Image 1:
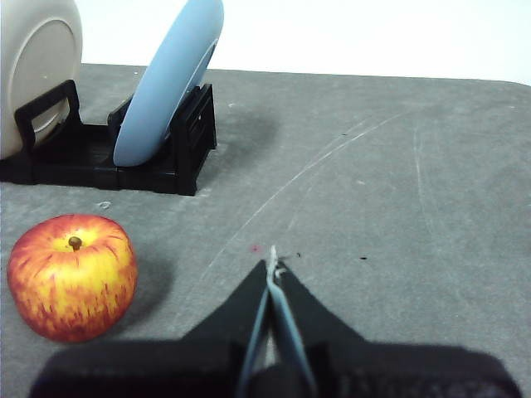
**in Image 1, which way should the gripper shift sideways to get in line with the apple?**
left

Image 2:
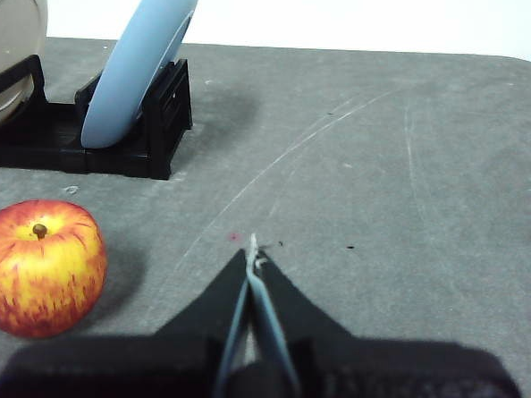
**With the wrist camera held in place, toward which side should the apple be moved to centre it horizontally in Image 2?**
right

